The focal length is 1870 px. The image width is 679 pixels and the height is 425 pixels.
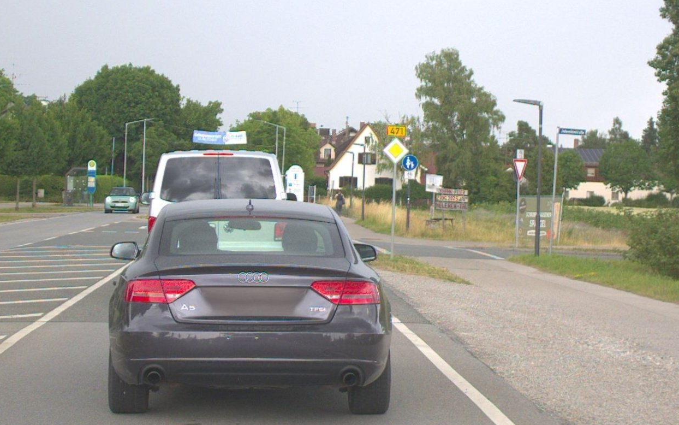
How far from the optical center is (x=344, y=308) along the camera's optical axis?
1081 cm

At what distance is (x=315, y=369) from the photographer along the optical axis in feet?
36.3

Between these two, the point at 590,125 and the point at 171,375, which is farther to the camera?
the point at 590,125

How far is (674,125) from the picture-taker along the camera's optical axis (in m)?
60.6

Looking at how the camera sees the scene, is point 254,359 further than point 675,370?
No

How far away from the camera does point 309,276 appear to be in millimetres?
11120

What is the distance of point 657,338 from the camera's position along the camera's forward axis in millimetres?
21399

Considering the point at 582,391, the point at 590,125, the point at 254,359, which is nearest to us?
the point at 254,359

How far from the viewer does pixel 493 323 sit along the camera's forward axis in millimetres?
21786

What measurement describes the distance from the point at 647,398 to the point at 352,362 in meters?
3.81

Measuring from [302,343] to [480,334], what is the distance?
9.43 m

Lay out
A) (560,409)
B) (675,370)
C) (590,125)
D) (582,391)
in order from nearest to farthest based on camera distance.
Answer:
1. (560,409)
2. (582,391)
3. (675,370)
4. (590,125)

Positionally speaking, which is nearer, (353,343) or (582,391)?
(353,343)

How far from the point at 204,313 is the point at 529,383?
444cm

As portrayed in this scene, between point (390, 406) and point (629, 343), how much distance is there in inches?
365

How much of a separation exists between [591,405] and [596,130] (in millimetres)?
36656

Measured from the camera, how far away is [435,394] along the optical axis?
13526mm

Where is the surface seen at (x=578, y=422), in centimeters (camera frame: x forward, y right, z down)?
(1252, 159, 139)

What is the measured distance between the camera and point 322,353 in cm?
1104

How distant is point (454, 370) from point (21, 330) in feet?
17.9

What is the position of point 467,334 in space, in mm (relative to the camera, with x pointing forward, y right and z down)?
(19972, 1362, 1289)

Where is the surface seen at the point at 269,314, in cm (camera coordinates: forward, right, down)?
(1117, -42, 61)

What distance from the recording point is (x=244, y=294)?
36.2 feet
